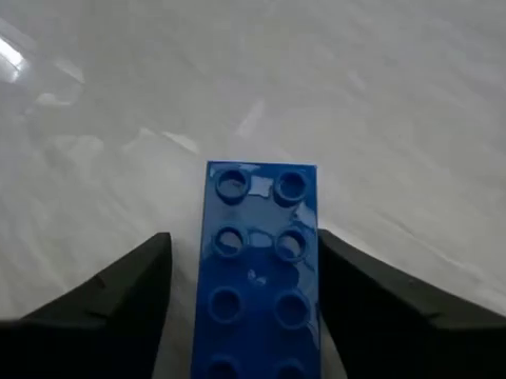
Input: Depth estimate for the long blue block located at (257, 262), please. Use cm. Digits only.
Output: 8.6
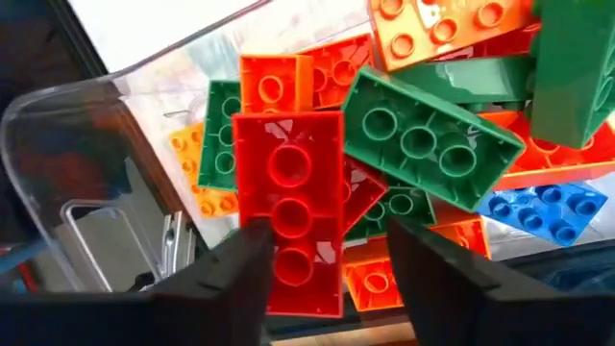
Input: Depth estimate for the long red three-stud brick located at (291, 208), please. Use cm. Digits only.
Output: 9.4
